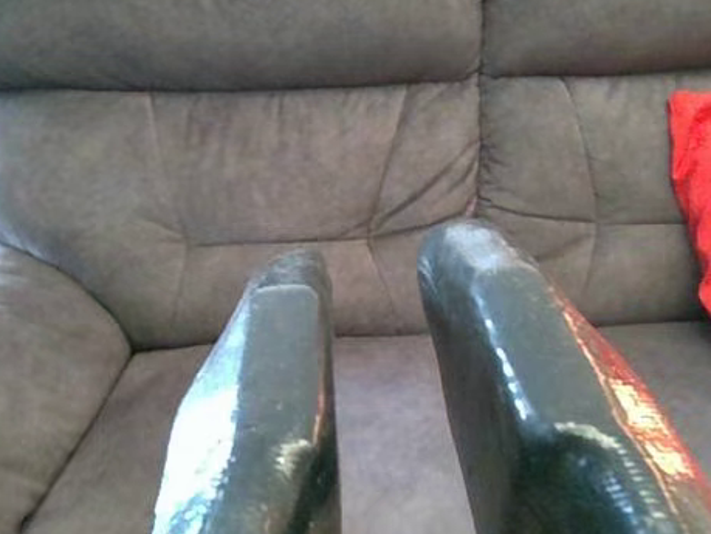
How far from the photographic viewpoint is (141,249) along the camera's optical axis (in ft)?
2.399

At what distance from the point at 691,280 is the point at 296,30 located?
1.852 ft

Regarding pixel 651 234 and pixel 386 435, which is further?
pixel 651 234

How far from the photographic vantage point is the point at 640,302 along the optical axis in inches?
31.11

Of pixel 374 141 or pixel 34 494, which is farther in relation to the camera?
pixel 374 141

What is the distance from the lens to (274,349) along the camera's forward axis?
0.215ft

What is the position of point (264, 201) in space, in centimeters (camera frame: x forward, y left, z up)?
(74.7, 11.2, 7.8)

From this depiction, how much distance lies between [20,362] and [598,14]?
74.5 cm

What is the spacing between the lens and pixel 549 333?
0.067m

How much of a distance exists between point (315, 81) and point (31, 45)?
337mm

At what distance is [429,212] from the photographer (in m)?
0.786

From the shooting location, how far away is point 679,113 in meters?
0.778

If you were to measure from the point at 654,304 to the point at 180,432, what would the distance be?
82.4cm

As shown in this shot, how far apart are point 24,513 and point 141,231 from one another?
0.350 metres

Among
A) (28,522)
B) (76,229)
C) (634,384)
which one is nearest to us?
(634,384)

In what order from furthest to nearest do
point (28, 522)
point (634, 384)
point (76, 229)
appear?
1. point (76, 229)
2. point (28, 522)
3. point (634, 384)

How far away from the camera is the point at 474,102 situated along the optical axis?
80.2 cm

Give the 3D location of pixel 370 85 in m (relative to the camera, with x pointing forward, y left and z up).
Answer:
(0.783, -0.017, 0.225)

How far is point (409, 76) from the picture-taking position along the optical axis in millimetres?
786

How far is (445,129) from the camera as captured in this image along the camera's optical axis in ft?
2.594

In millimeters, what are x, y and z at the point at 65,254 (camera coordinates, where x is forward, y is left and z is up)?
(726, 350, 15)

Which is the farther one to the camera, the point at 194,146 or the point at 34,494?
the point at 194,146

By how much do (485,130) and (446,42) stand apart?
0.118 meters
